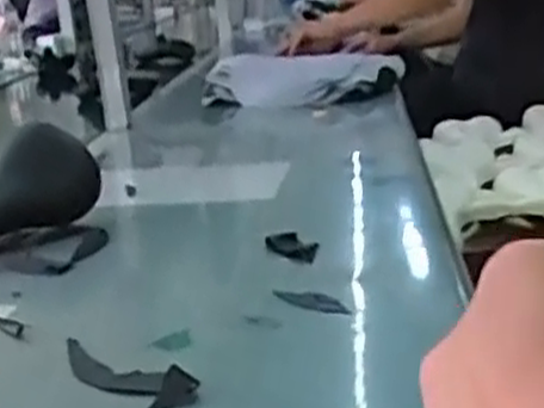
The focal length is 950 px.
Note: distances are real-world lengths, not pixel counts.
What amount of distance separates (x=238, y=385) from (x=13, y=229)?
463 mm

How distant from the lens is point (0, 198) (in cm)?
100.8

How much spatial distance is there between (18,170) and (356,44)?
162.7 cm

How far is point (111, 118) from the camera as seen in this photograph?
1647mm

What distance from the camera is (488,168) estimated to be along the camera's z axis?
182.6cm

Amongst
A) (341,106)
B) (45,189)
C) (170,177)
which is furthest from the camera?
(341,106)

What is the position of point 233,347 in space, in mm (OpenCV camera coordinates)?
(-29, 108, 707)

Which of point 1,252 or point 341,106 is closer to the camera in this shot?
point 1,252

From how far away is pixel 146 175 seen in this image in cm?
148.4

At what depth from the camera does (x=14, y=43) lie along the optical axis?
2.731 metres

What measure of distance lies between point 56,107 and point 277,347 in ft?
6.169

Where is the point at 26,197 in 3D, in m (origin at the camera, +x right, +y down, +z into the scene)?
(-0.266, -0.007, 1.038)

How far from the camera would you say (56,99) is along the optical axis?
7.992ft

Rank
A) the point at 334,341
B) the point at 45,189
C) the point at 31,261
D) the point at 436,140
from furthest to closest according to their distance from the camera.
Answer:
the point at 436,140 → the point at 45,189 → the point at 31,261 → the point at 334,341

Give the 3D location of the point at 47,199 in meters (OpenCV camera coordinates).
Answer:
(-0.249, -0.004, 1.055)

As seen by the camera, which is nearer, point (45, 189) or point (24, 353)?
point (24, 353)

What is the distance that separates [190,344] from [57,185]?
1.326 ft

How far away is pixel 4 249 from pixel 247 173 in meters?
0.518

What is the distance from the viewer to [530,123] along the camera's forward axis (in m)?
2.277

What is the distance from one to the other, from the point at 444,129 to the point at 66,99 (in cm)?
96.8

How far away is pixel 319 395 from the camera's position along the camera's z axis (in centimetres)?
67.5

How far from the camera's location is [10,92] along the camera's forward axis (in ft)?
9.312
